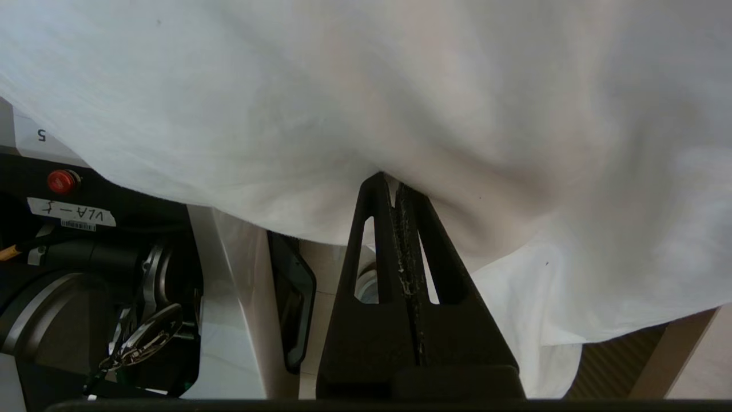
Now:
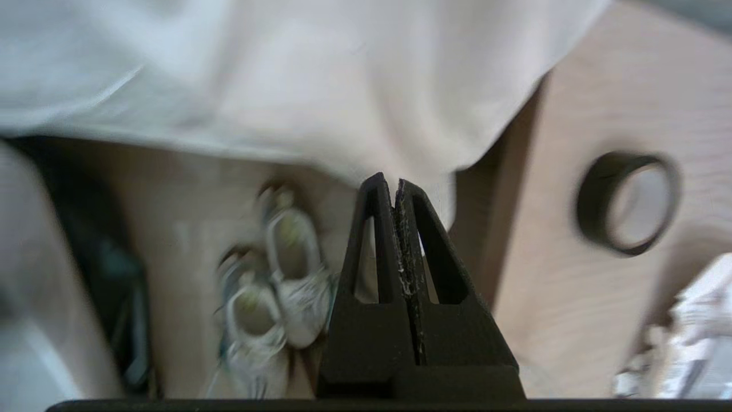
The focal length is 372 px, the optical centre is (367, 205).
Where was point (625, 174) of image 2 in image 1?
out of view
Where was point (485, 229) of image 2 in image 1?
[637, 371]
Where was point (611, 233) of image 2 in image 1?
out of view
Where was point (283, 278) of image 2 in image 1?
hidden
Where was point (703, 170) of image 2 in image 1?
out of view
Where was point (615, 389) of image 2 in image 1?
out of view
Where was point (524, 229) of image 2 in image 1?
[681, 391]
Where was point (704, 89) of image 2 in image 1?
out of view
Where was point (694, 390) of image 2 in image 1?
out of view
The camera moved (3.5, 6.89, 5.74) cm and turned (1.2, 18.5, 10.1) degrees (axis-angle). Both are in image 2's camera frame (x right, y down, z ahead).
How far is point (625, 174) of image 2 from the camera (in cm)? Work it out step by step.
Same point in image 1: out of view, so can't triangulate
Depth ≈ 18.6 cm
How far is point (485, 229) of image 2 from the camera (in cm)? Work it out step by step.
Same point in image 1: (637, 371)
Lens distortion: small
With the camera's turn undone = (637, 371) rotated by (-1.2, -18.5, -10.1) degrees = (506, 320)
Shift in y = 320 − 229 = 91 px
Pixels from centre = 320 − 205 = 115 px
Depth = (focal length × move down − pixels from centre × move ahead) / shift = (372 × 6.89 − 115 × 5.74) / 91 = (2563.08 − 660.1) / 91 = 1902.98 / 91 = 20.9 cm
